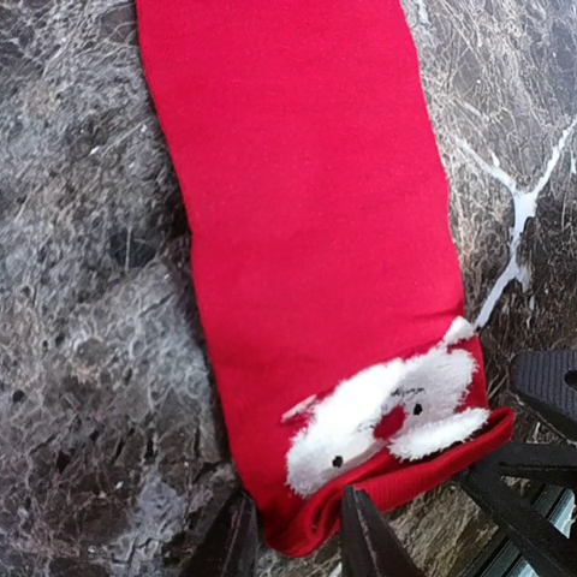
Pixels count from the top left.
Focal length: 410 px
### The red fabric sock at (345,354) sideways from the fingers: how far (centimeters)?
Right 1.1 centimeters.

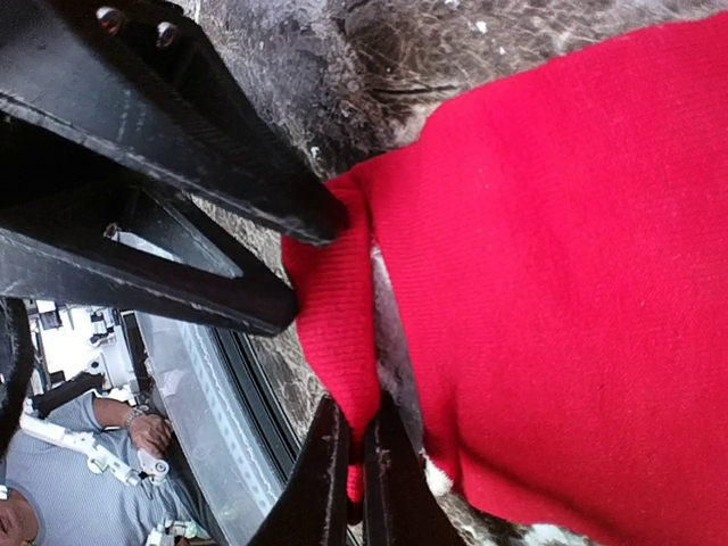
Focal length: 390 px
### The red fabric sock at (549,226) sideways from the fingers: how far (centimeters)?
Right 2.8 centimeters.

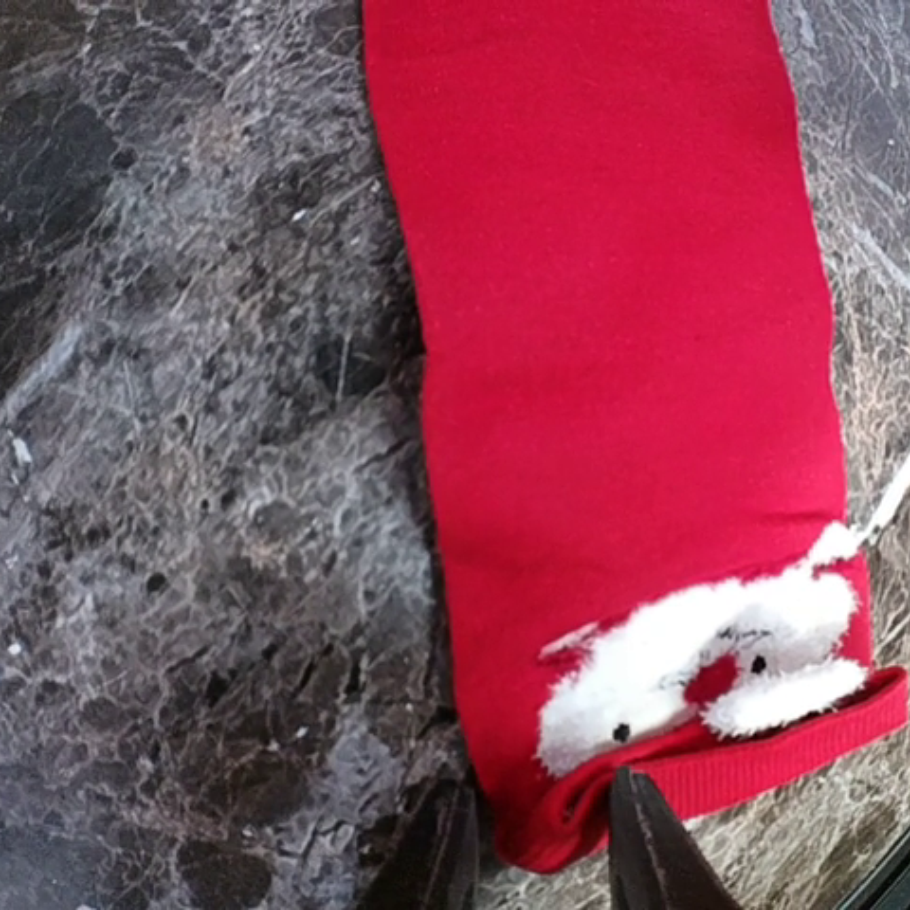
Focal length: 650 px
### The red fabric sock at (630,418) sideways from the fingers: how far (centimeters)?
Right 1.3 centimeters.

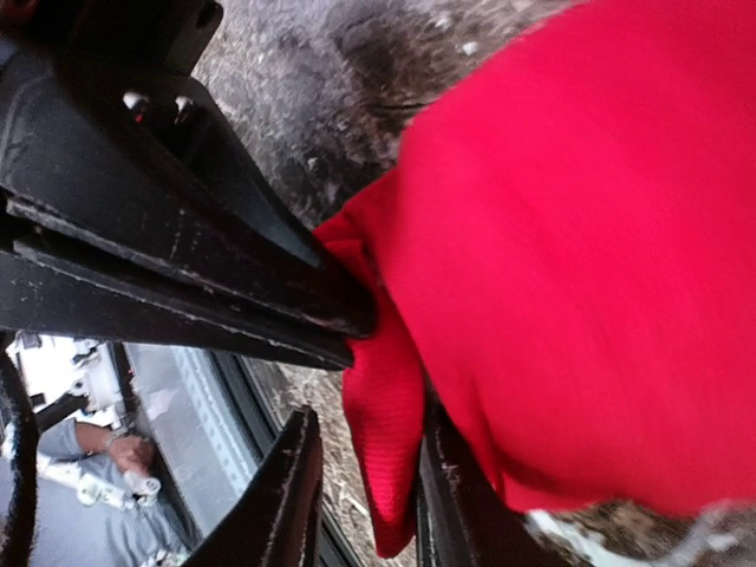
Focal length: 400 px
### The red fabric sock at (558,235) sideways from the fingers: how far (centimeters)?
Right 2.9 centimeters.

